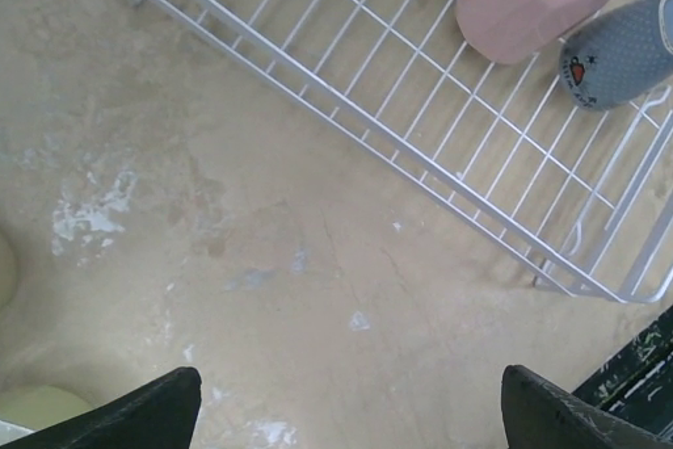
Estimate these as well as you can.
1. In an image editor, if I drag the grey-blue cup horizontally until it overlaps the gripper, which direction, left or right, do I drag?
Left
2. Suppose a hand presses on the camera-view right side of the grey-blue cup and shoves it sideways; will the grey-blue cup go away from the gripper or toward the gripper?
Toward the gripper
